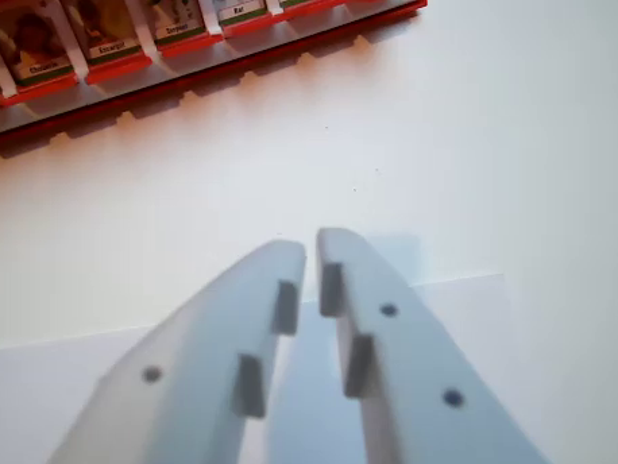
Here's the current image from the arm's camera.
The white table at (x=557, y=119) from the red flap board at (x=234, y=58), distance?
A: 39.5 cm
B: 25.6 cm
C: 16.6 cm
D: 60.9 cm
C: 16.6 cm
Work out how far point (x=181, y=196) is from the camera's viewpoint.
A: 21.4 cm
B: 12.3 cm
A: 21.4 cm
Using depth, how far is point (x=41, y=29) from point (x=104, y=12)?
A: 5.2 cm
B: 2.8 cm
B: 2.8 cm
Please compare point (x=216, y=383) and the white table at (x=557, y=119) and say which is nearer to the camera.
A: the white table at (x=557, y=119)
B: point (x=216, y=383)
B: point (x=216, y=383)
